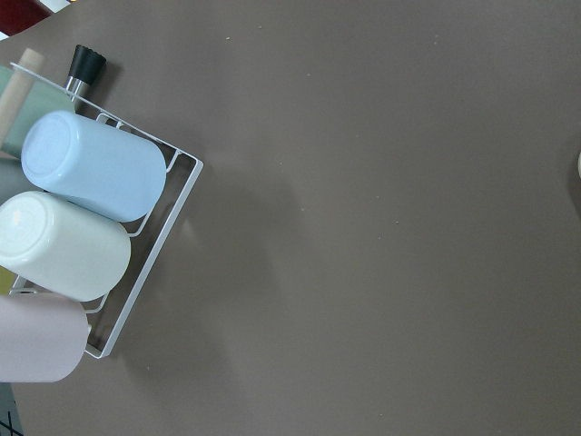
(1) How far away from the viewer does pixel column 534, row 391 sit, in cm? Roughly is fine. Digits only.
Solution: 36
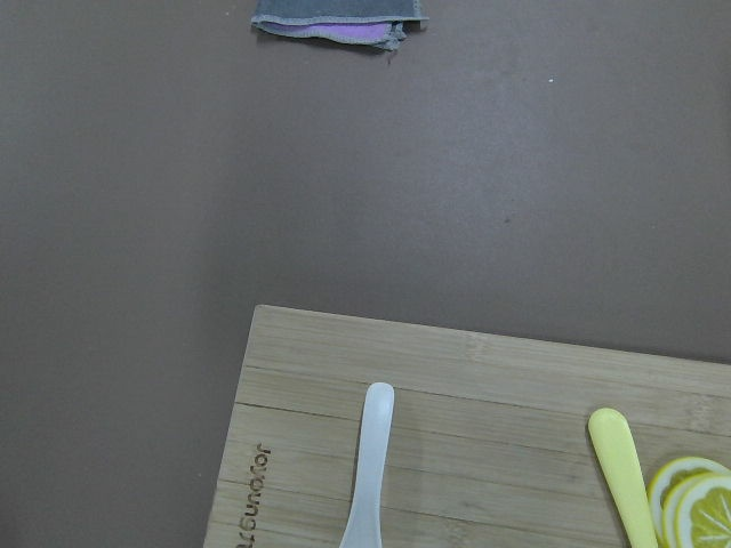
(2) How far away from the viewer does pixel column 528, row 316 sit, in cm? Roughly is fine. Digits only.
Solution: 35
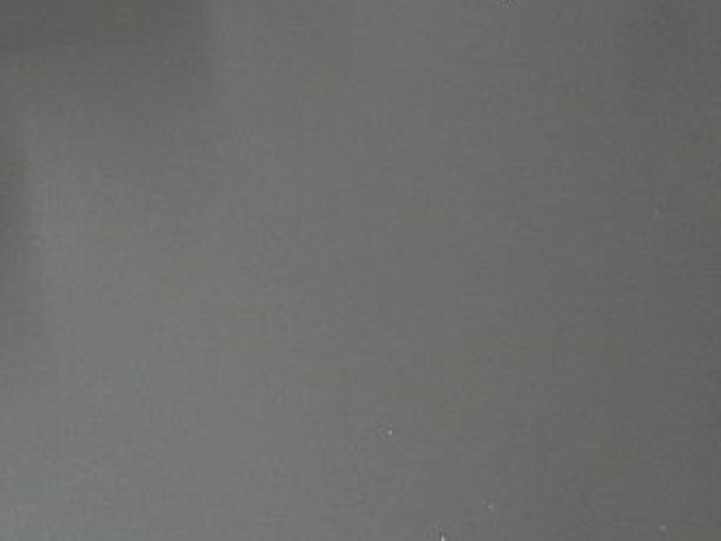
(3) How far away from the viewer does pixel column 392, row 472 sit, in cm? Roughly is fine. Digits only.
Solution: 36
